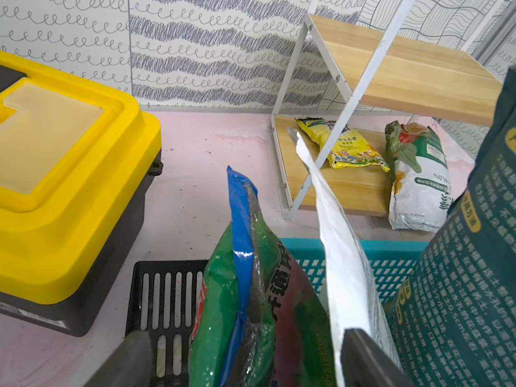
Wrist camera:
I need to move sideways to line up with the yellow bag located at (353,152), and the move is 175 millimeters right.
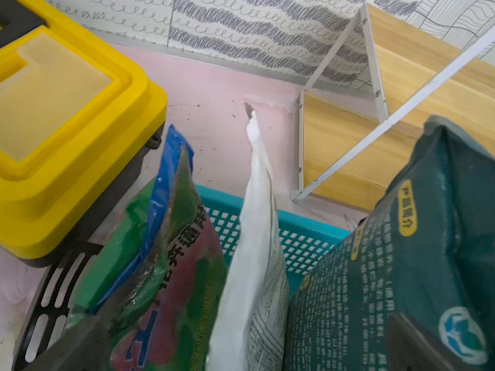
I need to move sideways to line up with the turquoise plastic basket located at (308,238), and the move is 72 millimeters right.
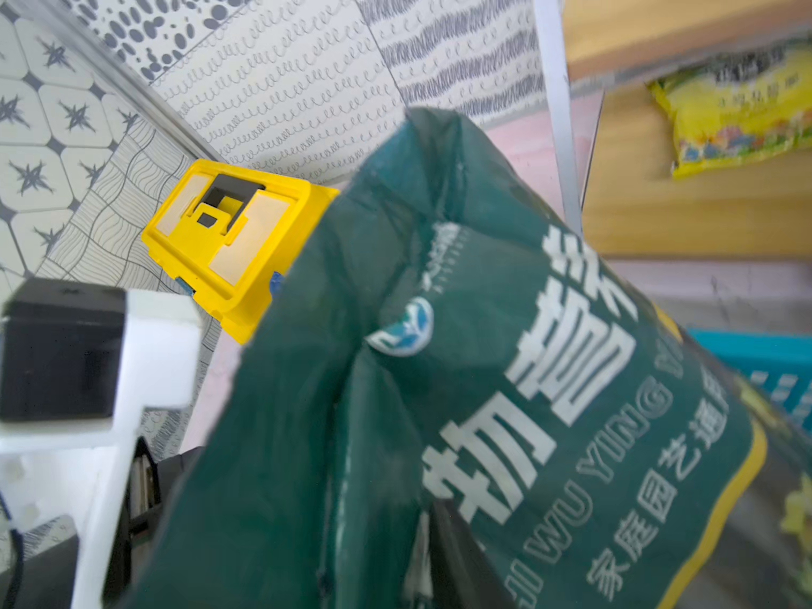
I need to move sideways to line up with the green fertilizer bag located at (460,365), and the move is 26 millimeters right.
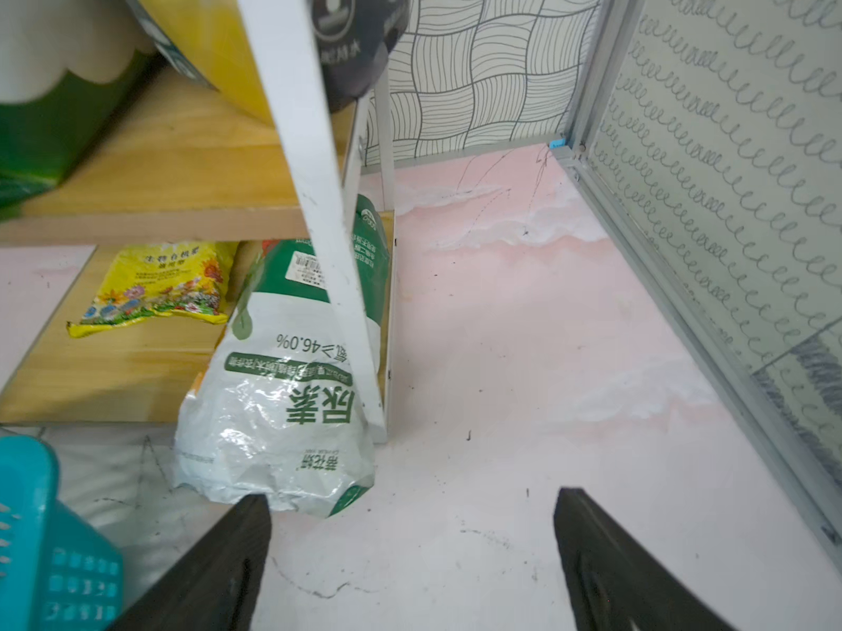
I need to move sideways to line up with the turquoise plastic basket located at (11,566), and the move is 167 millimeters left.
